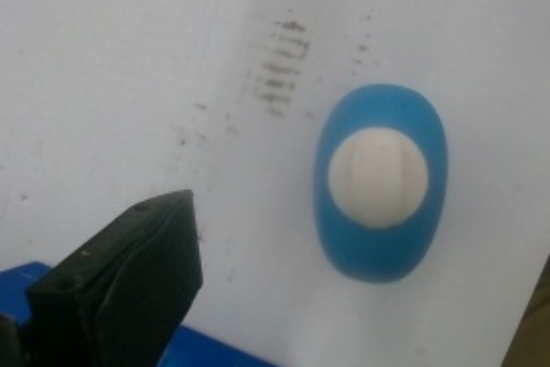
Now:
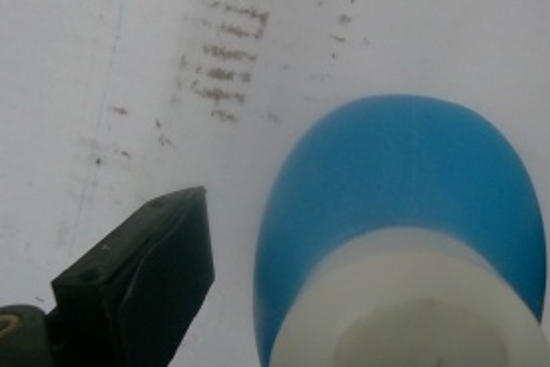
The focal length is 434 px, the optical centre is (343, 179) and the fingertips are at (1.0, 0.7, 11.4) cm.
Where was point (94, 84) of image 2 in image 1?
[184, 88]
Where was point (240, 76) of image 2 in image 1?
[287, 85]
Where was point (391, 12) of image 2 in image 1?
[395, 44]
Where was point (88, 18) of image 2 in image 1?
[184, 42]
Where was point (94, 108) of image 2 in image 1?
[183, 104]
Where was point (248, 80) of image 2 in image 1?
[293, 88]
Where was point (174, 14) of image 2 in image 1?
[244, 41]
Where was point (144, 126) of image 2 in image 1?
[217, 118]
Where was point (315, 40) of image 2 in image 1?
[341, 62]
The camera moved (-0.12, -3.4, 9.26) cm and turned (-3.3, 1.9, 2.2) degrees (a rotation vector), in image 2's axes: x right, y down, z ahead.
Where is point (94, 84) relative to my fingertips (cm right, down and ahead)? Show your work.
Match in image 1: (184, 88)
Lens distortion: small
With the camera's turn undone = (184, 88) rotated by (3.3, -1.9, -2.2) degrees = (161, 67)
Shift in x = 161 − 94 = 67 px
Pixels from centre = 161 − 343 = -182 px
Depth = (focal length × move right − pixels from centre × move ahead) ÷ shift = (434 × (-0.12) − (-182) × 9.26) ÷ 67 = (-52.08 − (-1685.32)) ÷ 67 = 1633.24 ÷ 67 = 24.4 cm
Right of the camera = (x − centre x) × depth ÷ focal length = (94 − 343) × 24.4 ÷ 434 = -14.0 cm
Down from the camera = (y − centre y) × depth ÷ focal length = (84 − 179) × 24.4 ÷ 434 = -5.3 cm
Offset = (right, down, depth) − fingertips = (-14.0, -5.3, 24.4) − (1.0, 0.7, 11.4) = (-15.0, -6.0, 13.0) cm
Between the fingers? no
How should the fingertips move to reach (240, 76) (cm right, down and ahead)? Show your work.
Match in image 1: (287, 85)
Lens distortion: small
With the camera's turn undone = (287, 85) rotated by (3.3, -1.9, -2.2) degrees = (267, 60)
Shift in x = 267 − 240 = 27 px
Pixels from centre = 267 − 343 = -76 px
Depth = (focal length × move right − pixels from centre × move ahead) ÷ shift = (434 × (-0.12) − (-76) × 9.26) ÷ 27 = (-52.08 − (-703.76)) ÷ 27 = 651.68 ÷ 27 = 24.1 cm
Right of the camera = (x − centre x) × depth ÷ focal length = (240 − 343) × 24.1 ÷ 434 = -5.7 cm
Down from the camera = (y − centre y) × depth ÷ focal length = (76 − 179) × 24.1 ÷ 434 = -5.7 cm
Offset = (right, down, depth) − fingertips = (-5.7, -5.7, 24.1) − (1.0, 0.7, 11.4) = (-6.7, -6.4, 12.7) cm
Between the fingers? no
